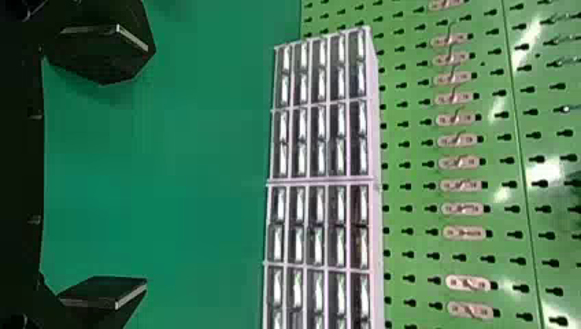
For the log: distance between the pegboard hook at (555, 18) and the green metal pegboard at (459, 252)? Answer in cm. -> 53.5 cm
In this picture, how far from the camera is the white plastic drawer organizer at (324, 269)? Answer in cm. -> 55.0 cm
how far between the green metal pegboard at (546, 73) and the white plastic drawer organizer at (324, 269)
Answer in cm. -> 60.8 cm
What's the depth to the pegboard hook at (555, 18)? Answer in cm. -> 62.0 cm
